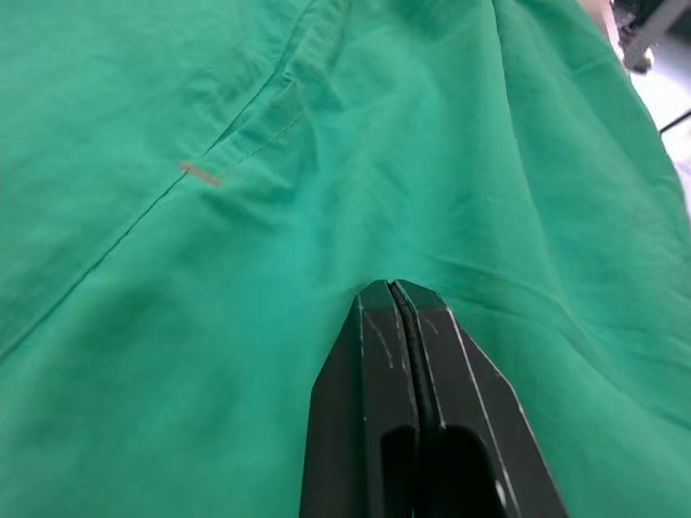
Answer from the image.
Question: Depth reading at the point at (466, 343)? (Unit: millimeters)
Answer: Approx. 68 mm.

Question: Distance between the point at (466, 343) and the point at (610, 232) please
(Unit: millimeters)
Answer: Approx. 76 mm.

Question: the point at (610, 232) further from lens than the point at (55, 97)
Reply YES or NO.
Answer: YES.

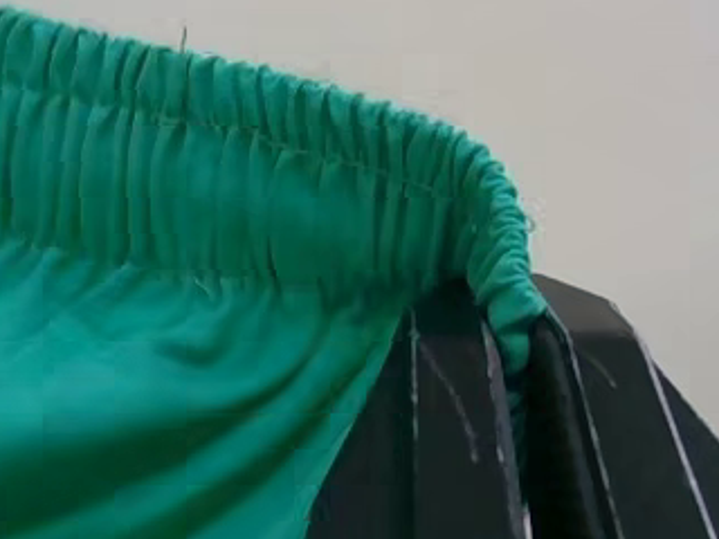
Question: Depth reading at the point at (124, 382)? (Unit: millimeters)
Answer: Approx. 98 mm.

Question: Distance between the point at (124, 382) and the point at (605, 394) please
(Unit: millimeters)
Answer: Approx. 54 mm.

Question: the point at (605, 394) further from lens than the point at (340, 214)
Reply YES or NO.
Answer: NO.

